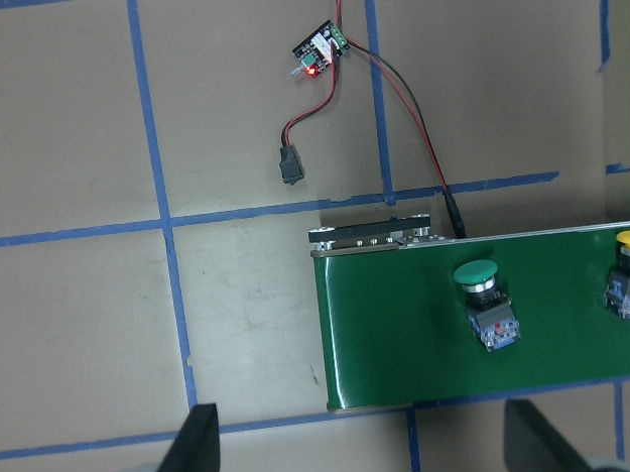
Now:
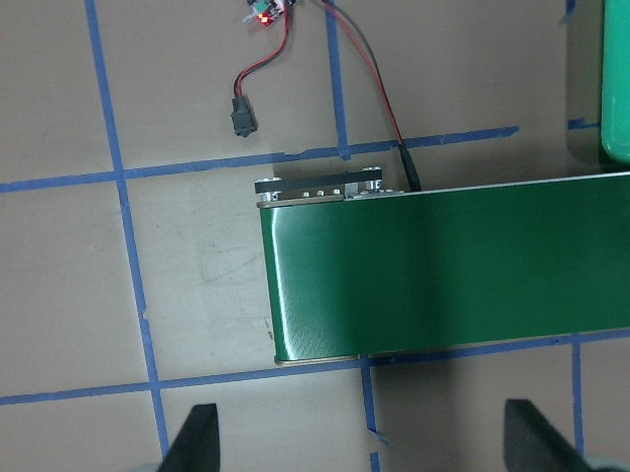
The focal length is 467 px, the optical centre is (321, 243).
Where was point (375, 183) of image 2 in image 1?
[424, 230]
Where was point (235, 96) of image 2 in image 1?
[283, 145]
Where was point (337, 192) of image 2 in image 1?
[389, 240]
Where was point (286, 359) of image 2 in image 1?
[339, 406]
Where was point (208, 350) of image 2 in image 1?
[252, 396]
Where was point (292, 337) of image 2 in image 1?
[345, 384]
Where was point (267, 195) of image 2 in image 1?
[321, 244]
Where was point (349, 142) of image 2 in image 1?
[394, 189]
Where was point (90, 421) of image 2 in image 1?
[130, 470]
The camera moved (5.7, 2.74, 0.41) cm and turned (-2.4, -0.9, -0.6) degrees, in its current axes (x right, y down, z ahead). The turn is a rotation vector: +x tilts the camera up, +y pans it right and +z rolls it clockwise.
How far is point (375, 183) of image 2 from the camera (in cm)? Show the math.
Same point in image 1: (424, 230)
Lens distortion: small
With the camera's turn undone = (424, 230) rotated by (2.4, 0.9, 0.6) degrees = (432, 211)
Disparity in x = 432 − 375 = 57 px
Pixels from centre = 432 − 321 = 111 px
Depth = (focal length × move right − pixels from centre × move ahead) / disparity = (467 × 5.7 − 111 × 0.41) / 57 = (2661.9 − 45.51) / 57 = 2616.39 / 57 = 45.9 cm
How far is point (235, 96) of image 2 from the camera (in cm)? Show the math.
Same point in image 1: (283, 145)
Lens distortion: small
With the camera's turn undone = (283, 145) rotated by (2.4, 0.9, 0.6) degrees = (291, 124)
Disparity in x = 291 − 235 = 56 px
Pixels from centre = 291 − 321 = -30 px
Depth = (focal length × move right − pixels from centre × move ahead) / disparity = (467 × 5.7 − (-30) × 0.41) / 56 = (2661.9 − (-12.3)) / 56 = 2674.2 / 56 = 47.8 cm
